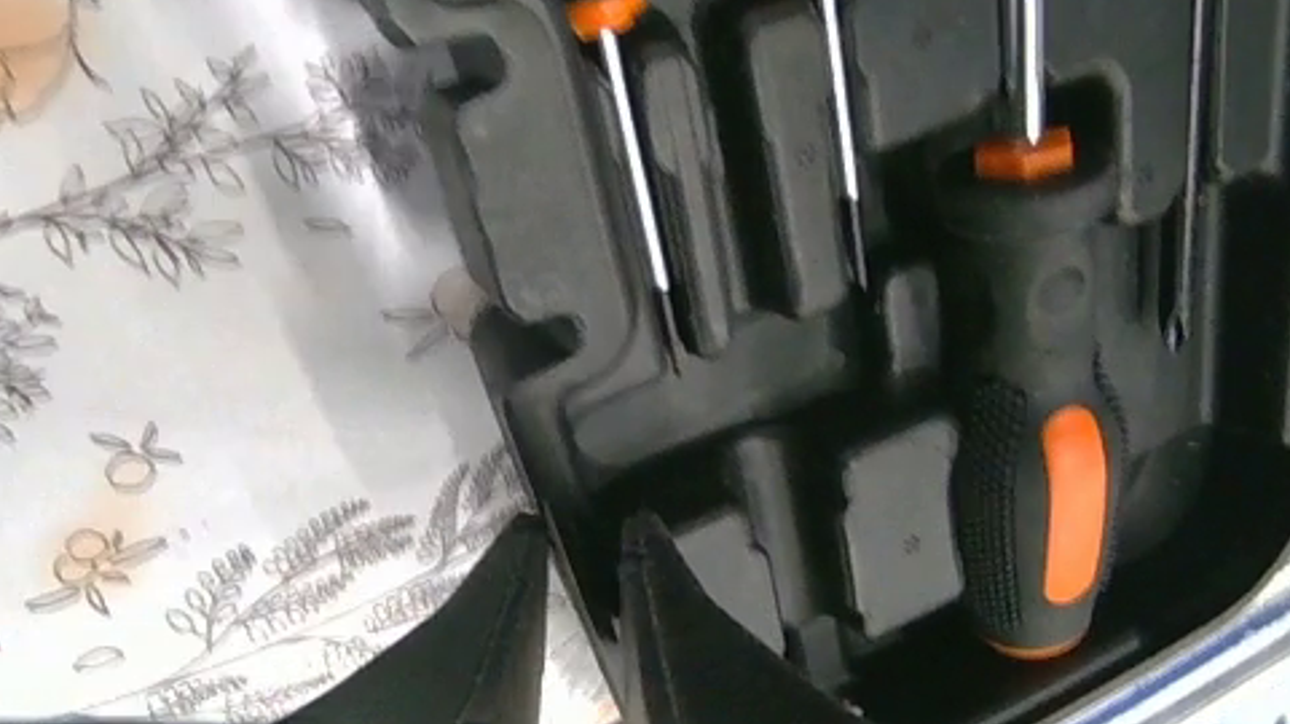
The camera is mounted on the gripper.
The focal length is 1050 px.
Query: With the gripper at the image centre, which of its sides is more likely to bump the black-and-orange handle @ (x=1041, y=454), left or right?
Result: right
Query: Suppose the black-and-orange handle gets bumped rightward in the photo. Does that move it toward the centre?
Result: no
